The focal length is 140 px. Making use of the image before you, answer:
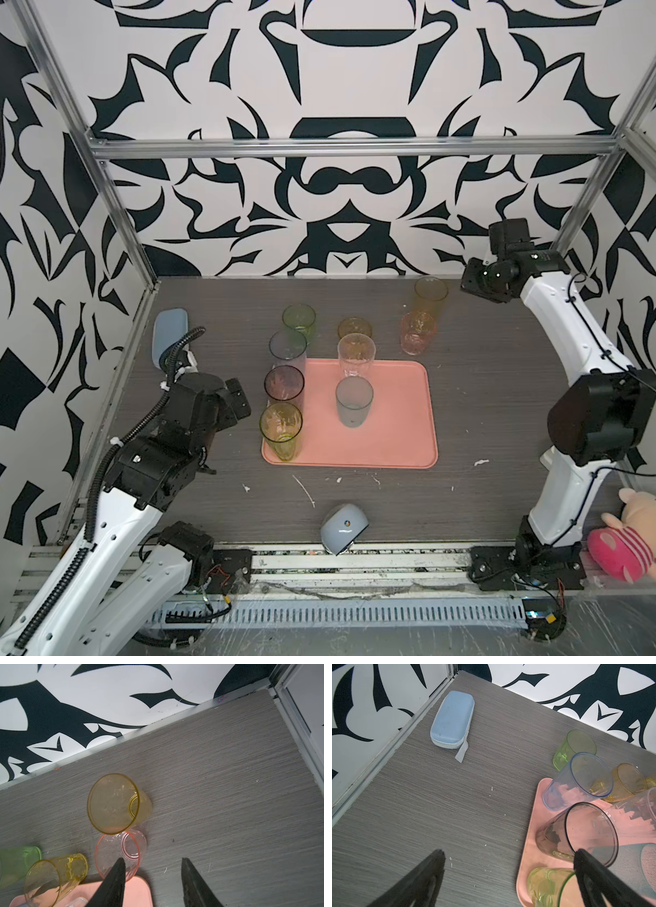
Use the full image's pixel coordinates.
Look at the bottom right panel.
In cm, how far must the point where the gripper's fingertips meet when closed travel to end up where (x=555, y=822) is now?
14.9

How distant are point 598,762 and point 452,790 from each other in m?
0.309

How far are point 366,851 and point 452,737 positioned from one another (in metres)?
0.261

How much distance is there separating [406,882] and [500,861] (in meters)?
0.243

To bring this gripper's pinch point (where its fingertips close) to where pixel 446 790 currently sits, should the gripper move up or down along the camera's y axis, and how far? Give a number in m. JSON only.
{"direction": "up", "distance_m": 0.037}

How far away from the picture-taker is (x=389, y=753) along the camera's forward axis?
0.350 metres

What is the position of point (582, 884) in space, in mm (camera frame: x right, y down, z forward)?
(56, 59, 82)

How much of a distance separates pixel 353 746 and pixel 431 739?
16.3cm

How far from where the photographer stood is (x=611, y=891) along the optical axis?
0.194 ft

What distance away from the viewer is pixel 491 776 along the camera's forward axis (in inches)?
13.90

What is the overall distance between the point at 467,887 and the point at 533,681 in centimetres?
60.2

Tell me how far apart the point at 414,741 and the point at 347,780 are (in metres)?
0.162

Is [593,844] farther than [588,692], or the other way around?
[588,692]

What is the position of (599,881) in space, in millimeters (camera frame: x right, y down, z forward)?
(54, 46, 66)

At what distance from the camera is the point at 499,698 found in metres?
0.471

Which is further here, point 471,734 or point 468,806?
point 471,734

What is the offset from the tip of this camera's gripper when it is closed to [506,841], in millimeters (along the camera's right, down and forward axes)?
(20, 67, 204)

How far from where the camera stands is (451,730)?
0.343 meters

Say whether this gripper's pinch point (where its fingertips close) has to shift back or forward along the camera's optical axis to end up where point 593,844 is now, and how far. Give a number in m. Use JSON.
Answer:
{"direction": "forward", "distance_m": 0.117}

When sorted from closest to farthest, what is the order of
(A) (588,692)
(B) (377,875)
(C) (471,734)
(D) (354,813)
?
1. (B) (377,875)
2. (D) (354,813)
3. (C) (471,734)
4. (A) (588,692)

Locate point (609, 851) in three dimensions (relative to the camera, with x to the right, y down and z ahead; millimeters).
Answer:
(165, 90, 182)

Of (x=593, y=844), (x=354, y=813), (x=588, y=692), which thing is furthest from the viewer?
(x=588, y=692)

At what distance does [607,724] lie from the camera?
0.492 metres

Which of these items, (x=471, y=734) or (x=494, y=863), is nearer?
(x=494, y=863)

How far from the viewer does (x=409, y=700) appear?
1.390ft

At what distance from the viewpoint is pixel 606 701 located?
436 millimetres

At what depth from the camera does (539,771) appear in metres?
0.377
